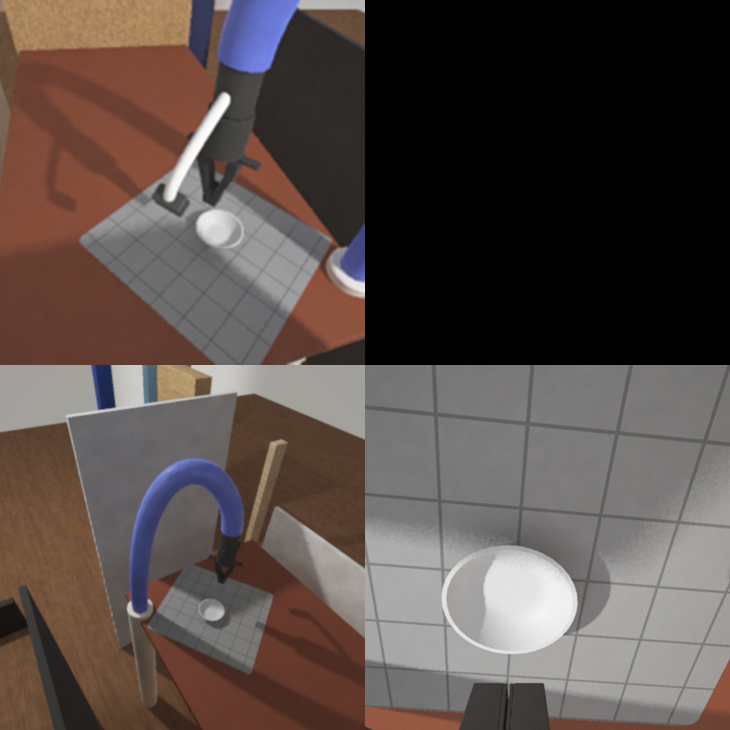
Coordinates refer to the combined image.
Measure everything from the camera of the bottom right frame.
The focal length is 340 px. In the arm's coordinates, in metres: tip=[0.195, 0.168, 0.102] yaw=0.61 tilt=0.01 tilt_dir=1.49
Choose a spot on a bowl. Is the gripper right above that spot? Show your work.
Bowl: pixel (510, 599)
Spot straight below the gripper: (523, 528)
Error right in the picture ≈ -0.012 m
Error up in the picture ≈ -0.057 m
Picture right, in the arm's axes = (cos(yaw), sin(yaw)) = (cos(0.61), sin(0.61)) = (0.820, 0.573)
Picture up, in the arm's axes = (-sin(yaw), cos(yaw)) = (-0.573, 0.820)
Move = error right * picture right + error up * picture up = -0.012 * (0.820, 0.573) + (-0.057) * (-0.573, 0.820) = (0.023, -0.054) m
Goal = tip + move = (0.195, 0.168) + (0.023, -0.054) = (0.218, 0.114) m
Distance to move = sqrt(0.023^2 + (-0.054)^2) = 0.059 m
Lined up (within 0.02 m)? 0.059 >= 0.02, so no
